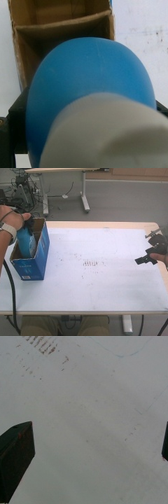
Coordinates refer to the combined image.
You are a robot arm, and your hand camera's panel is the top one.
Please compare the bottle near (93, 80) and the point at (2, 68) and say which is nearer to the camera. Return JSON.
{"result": "bottle near (93, 80)"}

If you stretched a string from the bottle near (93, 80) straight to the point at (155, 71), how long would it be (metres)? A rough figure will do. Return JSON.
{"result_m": 0.30}

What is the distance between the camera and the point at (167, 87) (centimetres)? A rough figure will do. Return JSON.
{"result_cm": 35}

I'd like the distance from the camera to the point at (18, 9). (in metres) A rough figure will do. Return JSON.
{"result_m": 0.16}

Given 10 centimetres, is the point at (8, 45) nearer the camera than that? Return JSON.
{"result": false}

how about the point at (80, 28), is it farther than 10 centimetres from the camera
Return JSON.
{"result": true}

